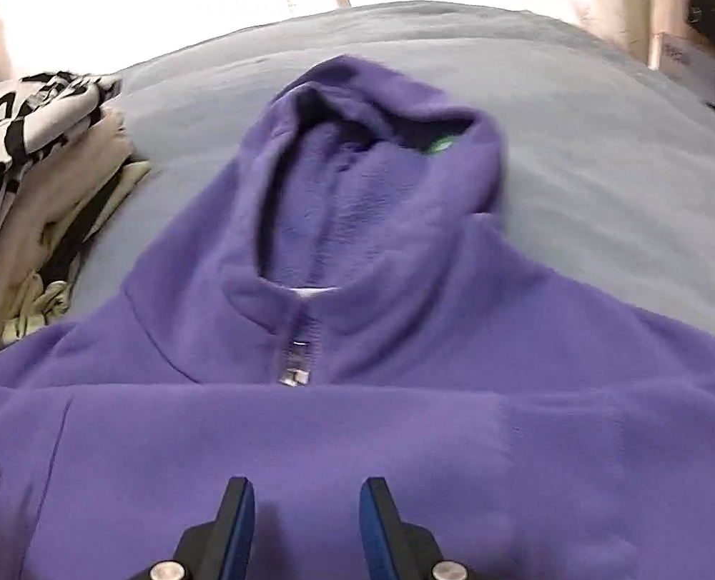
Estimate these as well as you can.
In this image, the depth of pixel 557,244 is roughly 25 cm.
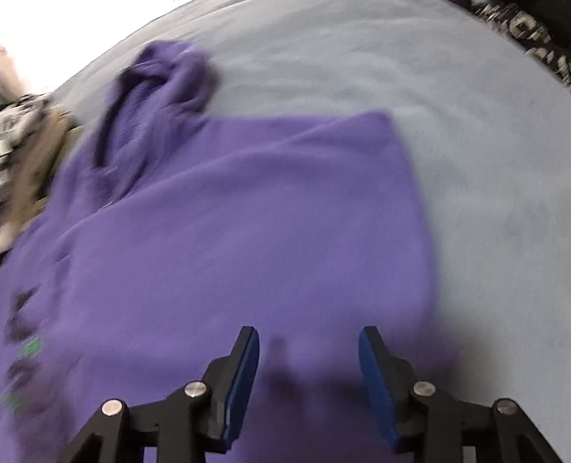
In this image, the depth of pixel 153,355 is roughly 15 cm.
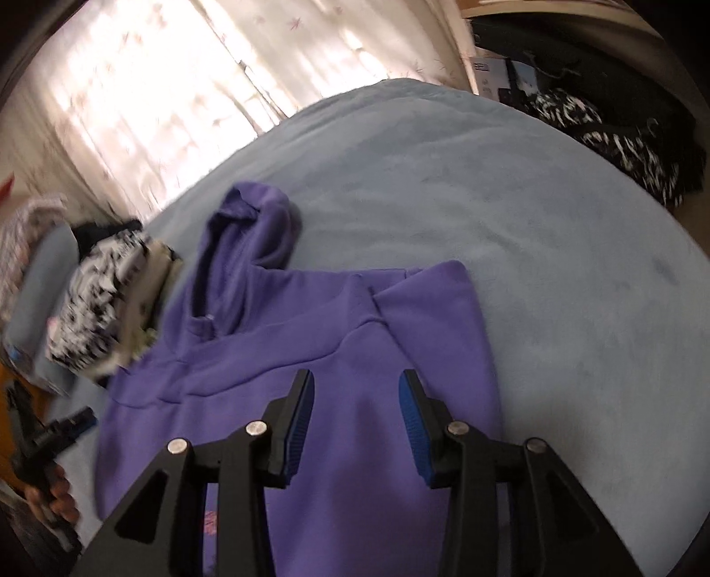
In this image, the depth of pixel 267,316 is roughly 27 cm.
